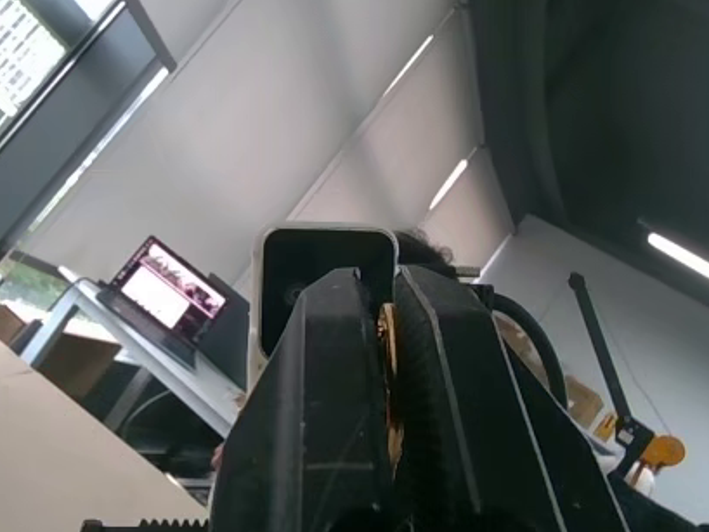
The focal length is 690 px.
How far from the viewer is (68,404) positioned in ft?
2.08

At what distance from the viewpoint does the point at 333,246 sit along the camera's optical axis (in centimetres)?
18.6

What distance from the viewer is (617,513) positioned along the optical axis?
6.2 centimetres

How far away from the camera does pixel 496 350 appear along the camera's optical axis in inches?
2.84

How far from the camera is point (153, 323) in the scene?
5.384 feet

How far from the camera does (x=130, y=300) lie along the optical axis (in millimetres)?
1689

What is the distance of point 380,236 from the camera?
0.618 ft

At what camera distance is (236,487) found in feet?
0.21

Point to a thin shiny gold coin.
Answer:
[389,350]

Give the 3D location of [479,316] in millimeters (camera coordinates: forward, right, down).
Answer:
(77, 14, 6)
